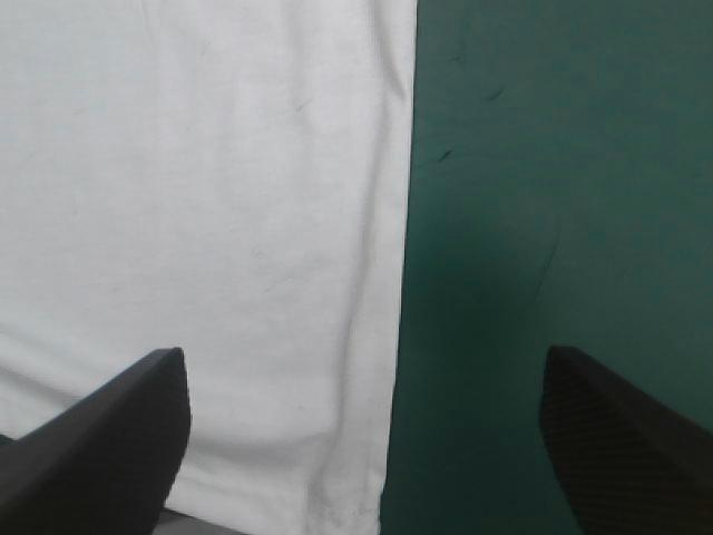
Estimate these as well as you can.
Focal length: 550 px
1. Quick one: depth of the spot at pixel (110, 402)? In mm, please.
~93 millimetres.
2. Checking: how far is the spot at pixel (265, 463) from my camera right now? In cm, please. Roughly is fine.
~26 centimetres.
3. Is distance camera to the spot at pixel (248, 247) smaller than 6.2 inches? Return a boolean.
False
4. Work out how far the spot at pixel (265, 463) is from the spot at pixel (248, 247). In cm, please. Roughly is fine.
~10 centimetres.
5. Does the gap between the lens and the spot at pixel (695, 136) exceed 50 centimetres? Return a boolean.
False
